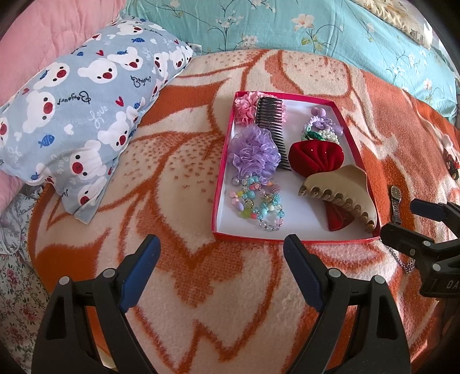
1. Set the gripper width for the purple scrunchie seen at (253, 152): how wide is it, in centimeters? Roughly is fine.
6
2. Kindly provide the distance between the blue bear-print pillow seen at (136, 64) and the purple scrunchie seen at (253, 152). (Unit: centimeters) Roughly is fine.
30
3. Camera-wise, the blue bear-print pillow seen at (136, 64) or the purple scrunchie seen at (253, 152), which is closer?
purple scrunchie
